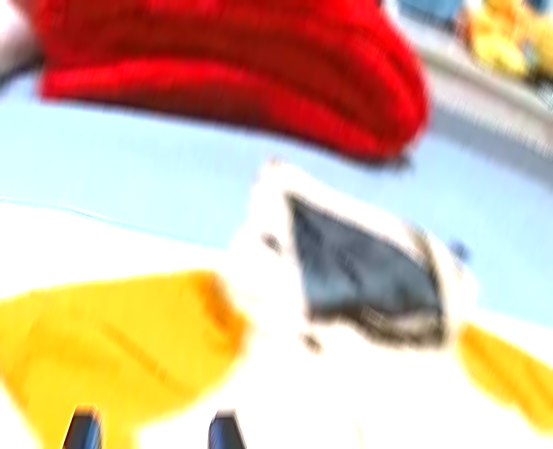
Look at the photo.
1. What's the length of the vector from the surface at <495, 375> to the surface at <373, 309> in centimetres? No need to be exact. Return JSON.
{"answer_cm": 16}
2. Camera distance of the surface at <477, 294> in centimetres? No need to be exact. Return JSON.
{"answer_cm": 54}
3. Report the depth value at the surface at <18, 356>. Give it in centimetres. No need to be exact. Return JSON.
{"answer_cm": 28}
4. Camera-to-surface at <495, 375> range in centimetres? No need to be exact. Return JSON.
{"answer_cm": 43}
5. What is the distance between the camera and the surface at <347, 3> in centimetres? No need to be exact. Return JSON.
{"answer_cm": 56}
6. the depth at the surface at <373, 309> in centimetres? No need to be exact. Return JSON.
{"answer_cm": 40}
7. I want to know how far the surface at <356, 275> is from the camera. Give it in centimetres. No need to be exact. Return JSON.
{"answer_cm": 40}
